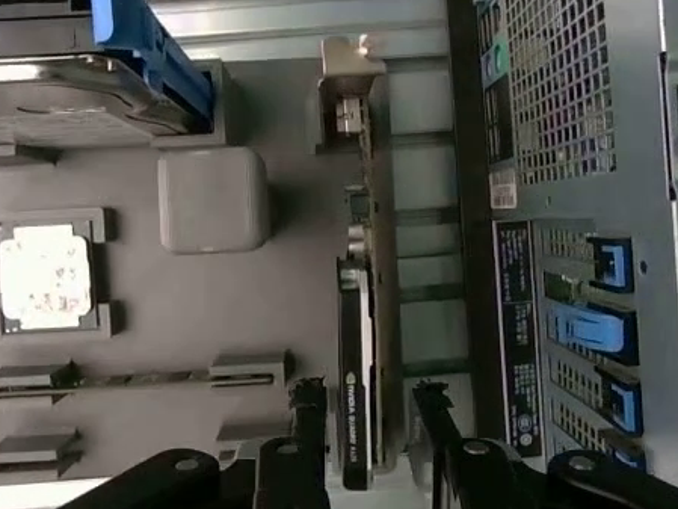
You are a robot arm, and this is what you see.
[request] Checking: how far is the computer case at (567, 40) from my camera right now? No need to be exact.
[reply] Around 0.19 m.
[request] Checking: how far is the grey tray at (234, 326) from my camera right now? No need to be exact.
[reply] Around 0.31 m.
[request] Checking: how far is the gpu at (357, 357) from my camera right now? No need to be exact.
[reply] Around 0.23 m.
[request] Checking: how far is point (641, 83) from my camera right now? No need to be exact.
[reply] Around 0.15 m.
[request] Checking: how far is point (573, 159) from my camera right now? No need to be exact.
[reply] Around 0.20 m.
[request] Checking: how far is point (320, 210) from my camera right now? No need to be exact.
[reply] Around 0.30 m.
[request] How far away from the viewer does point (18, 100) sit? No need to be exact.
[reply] Estimated at 0.18 m.
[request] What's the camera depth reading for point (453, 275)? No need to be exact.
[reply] I'd say 0.31 m.
